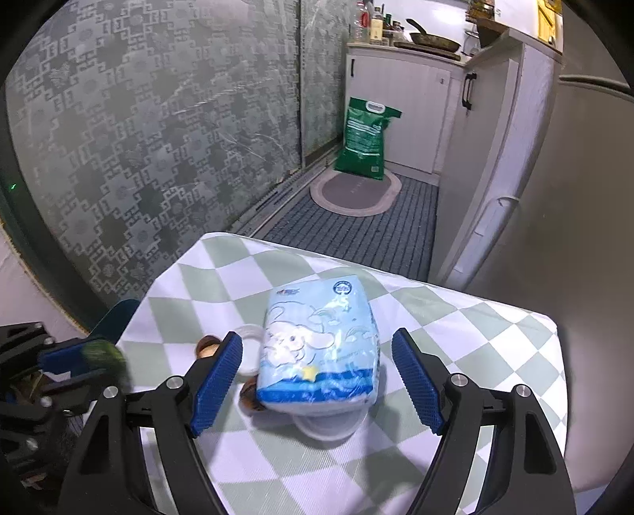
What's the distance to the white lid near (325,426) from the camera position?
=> It's 10.1 centimetres away.
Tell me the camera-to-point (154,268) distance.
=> Estimated at 49.4 centimetres.
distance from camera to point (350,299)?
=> It's about 13.2 centimetres away.
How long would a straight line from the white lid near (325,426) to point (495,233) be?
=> Roughly 46.5 centimetres in a straight line.
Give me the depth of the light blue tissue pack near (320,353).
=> 11.1 centimetres or so.
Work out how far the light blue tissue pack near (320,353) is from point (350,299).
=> 3.6 centimetres or so.
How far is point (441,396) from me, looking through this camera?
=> 6.4 centimetres, roughly.
